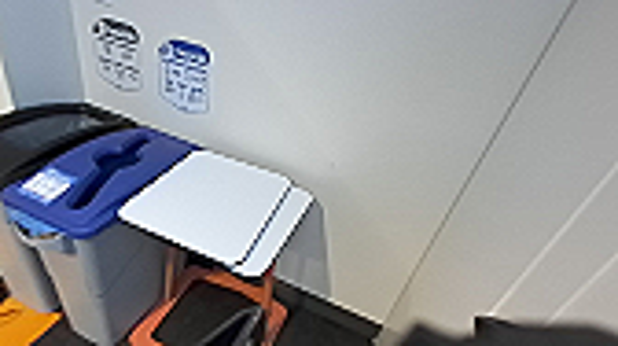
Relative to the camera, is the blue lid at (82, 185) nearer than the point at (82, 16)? Yes.
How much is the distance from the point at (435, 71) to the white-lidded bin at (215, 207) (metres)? 0.735 m.
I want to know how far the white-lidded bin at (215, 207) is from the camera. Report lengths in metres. 0.978 m.
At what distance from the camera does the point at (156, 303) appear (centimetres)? 131.4 cm.
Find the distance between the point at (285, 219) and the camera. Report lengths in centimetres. 102.5 cm.
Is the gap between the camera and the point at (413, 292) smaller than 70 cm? No.
